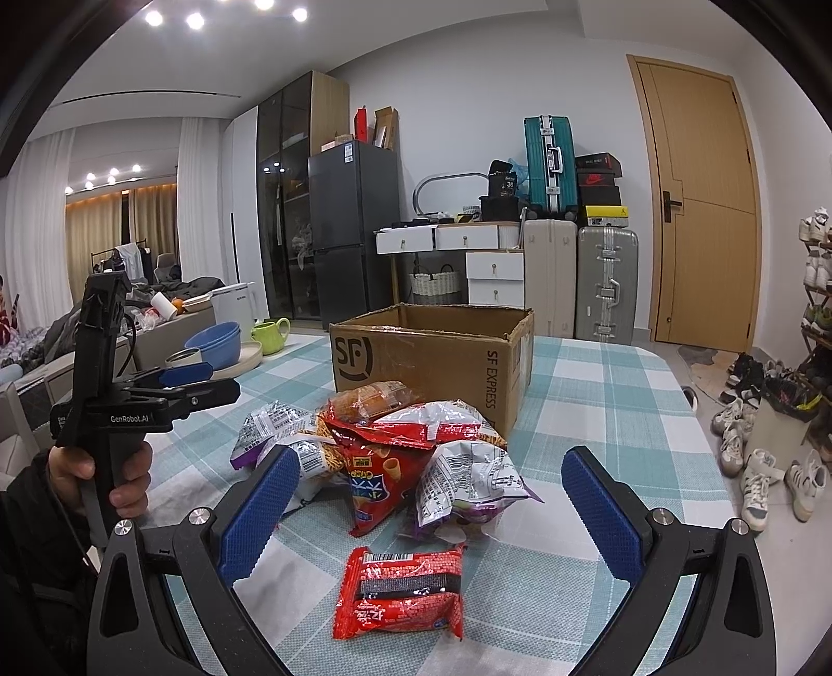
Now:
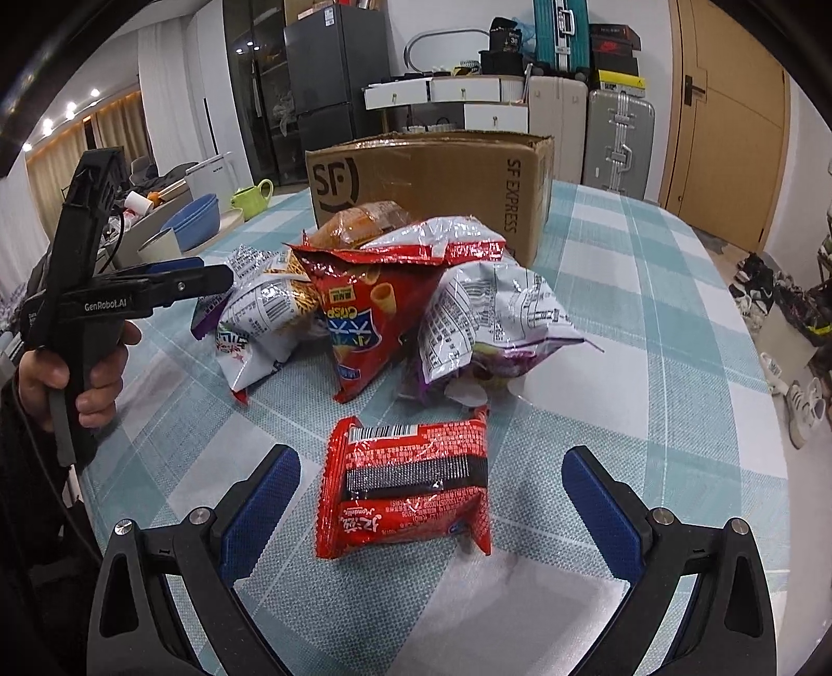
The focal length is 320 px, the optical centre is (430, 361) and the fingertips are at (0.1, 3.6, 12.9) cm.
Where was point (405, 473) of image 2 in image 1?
[402, 583]
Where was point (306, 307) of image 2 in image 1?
[333, 466]
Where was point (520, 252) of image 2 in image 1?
[499, 422]
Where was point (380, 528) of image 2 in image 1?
[384, 618]
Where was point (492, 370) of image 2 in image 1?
[468, 518]
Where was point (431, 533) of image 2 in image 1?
[421, 626]
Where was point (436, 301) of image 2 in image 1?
[428, 470]
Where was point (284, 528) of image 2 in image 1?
[307, 619]
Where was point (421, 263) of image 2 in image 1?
[419, 448]
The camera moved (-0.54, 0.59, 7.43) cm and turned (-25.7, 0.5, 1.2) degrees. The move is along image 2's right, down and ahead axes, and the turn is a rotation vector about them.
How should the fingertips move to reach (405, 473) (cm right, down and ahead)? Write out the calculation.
Match in image 1: (402, 583)
Lens distortion: too large to triangulate
Estimated depth ≈ 12.9 cm
Right of the camera ≈ -1.1 cm
Down from the camera ≈ 4.7 cm
From the fingertips = (right, down, depth) - fingertips = (-1.1, 4.7, 12.9) - (0.1, 3.6, 12.9) = (-1.2, 1.1, 0.0) cm
Is that point where the fingertips would close? maybe
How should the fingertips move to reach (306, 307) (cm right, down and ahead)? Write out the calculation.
Match in image 1: (333, 466)
Lens distortion: small
Corrected for the turn = (333, 466) rotated by (25.7, -0.5, -1.2) degrees = (335, 321)
Parallax in x = 335 - 306 = 29 px
Pixels from centre = 335 - 430 = -95 px
Depth = (focal length * move right - pixels from centre * move ahead) / parallax = (320 * (-0.54) - (-95) * 7.43) / 29 = (-172.8 - (-705.85)) / 29 = 533.05 / 29 = 18.4 cm
Right of the camera ≈ -7.7 cm
Down from the camera ≈ -3.3 cm
From the fingertips = (right, down, depth) - fingertips = (-7.7, -3.3, 18.4) - (0.1, 3.6, 12.9) = (-7.8, -6.9, 5.5) cm
Is that point where the fingertips would close? no
